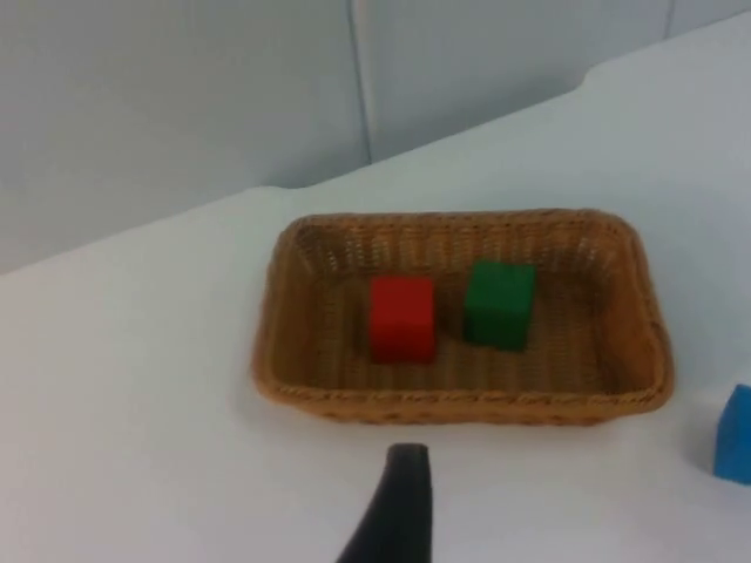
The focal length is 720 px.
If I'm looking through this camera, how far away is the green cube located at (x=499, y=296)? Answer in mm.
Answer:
543 mm
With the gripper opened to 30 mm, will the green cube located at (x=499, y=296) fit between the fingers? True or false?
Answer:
false
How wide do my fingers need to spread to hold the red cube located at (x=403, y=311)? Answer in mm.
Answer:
48 mm
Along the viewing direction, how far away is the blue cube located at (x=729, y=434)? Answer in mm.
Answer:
486 mm
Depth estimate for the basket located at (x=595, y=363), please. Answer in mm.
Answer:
560 mm
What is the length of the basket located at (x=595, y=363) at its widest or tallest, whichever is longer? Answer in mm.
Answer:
290 mm
